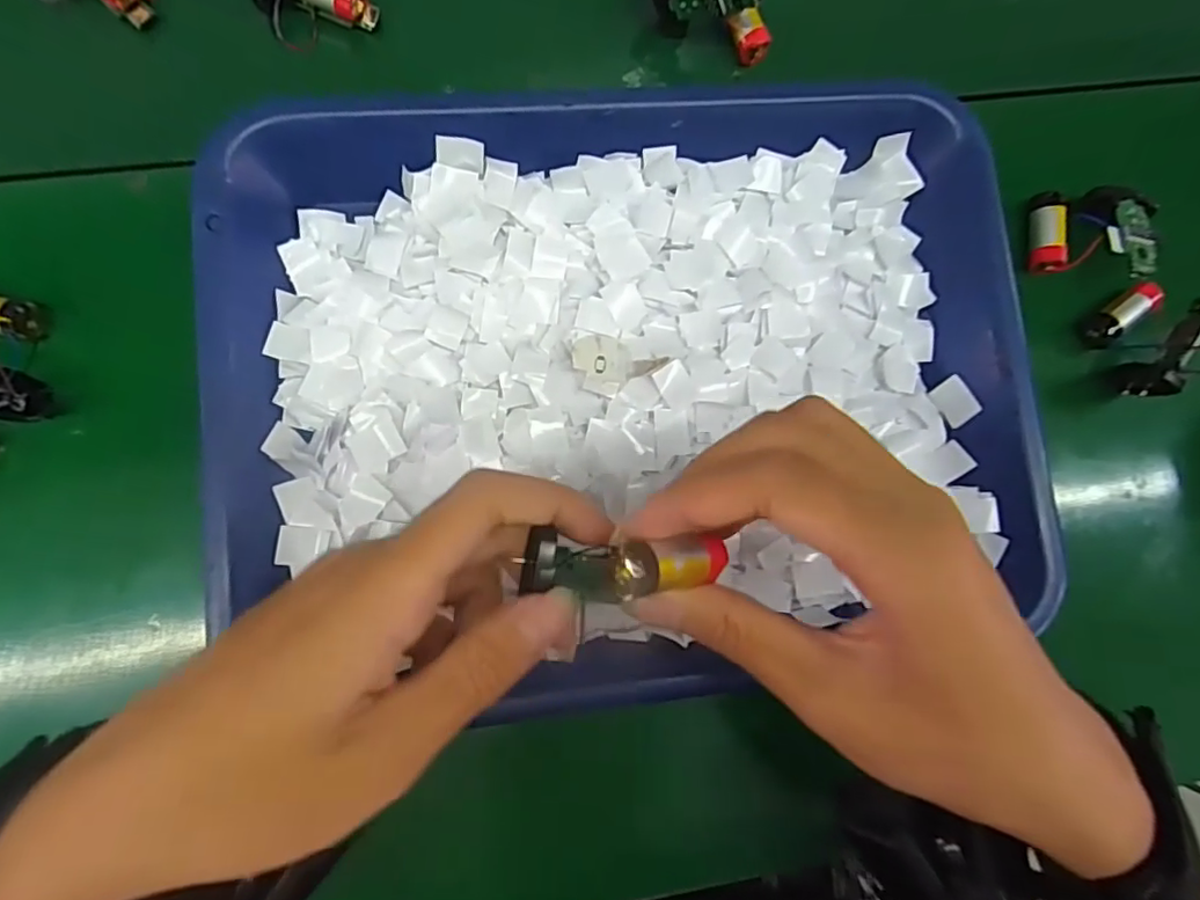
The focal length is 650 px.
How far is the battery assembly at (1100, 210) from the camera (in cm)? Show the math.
Opposite edges: (1026, 233), (1155, 233)
True size ≈ 6.2 cm
Apparent size = 1155 - 1026 = 129 px
Depth = focal length · true size / apparent size = 650 · 6.2 / 129 = 31.2 cm
